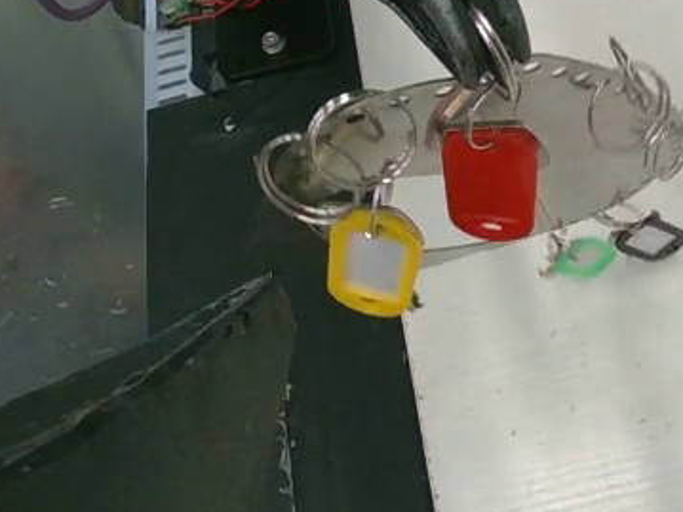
Depth to the spot at pixel (153, 455), please. [millimeters] A rough figure will do. 100 mm.
Compared with the spot at pixel (415, 474), is the spot at pixel (586, 33) farther from the camera? Yes or no? Yes.
What's the depth to the spot at pixel (573, 465) (millimeters)? A rough figure will do. 358 mm.
Give me the range from the camera to the spot at pixel (320, 499). [millimeters] A rough figure will do. 388 mm.
Please tell me the depth of the spot at pixel (543, 505) as seen from the camera. [millimeters] A rough figure will do. 356 mm.
